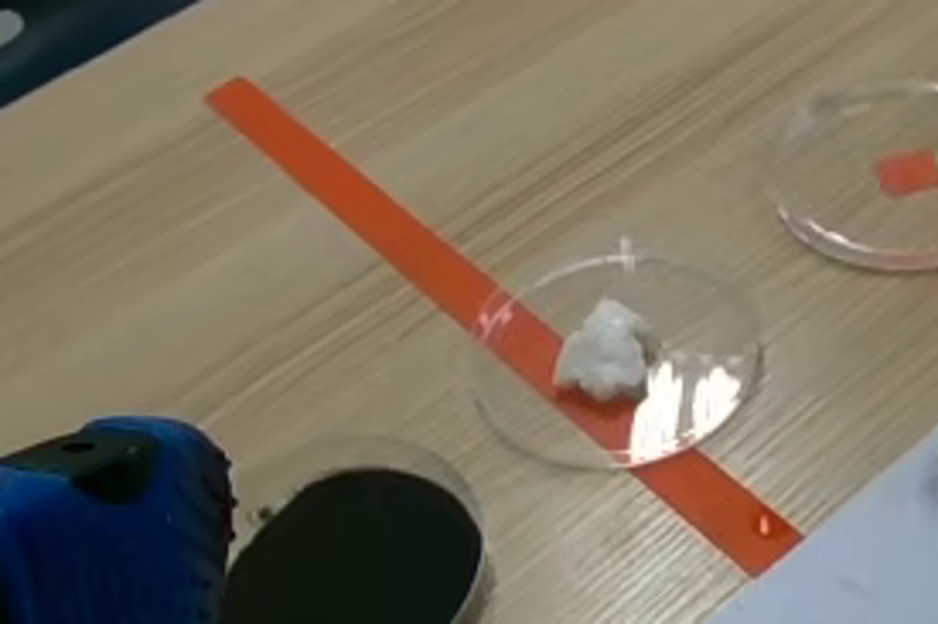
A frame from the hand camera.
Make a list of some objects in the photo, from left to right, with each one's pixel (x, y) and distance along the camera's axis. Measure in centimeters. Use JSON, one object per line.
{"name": "white cotton piece", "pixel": [608, 359], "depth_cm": 40.9}
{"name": "petri dish", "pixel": [707, 359], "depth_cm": 42.2}

